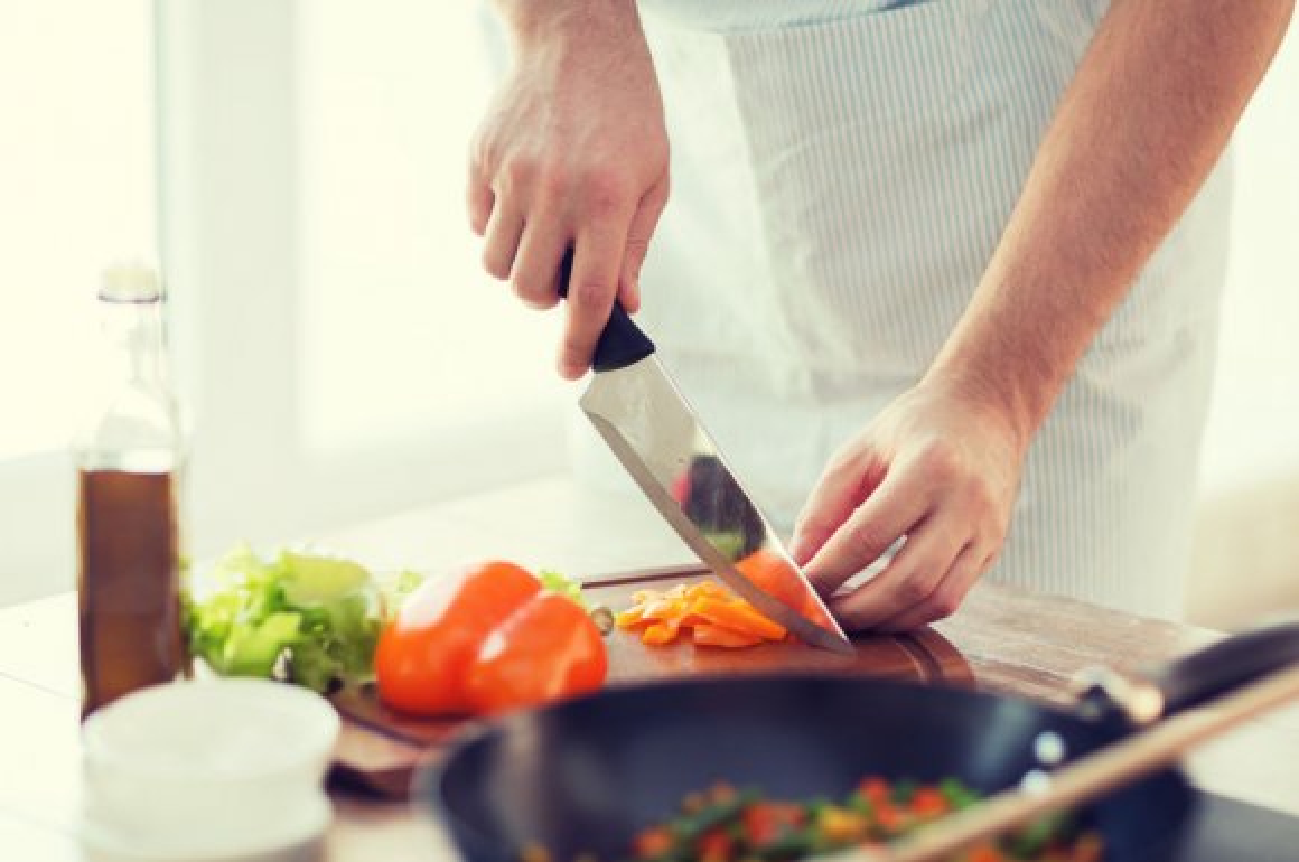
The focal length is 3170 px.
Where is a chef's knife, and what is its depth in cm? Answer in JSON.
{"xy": [695, 482], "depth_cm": 163.0}
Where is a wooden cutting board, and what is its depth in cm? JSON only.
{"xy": [426, 739], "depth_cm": 147.1}
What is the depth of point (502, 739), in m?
1.247
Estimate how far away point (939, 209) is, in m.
1.929
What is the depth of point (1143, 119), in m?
1.772
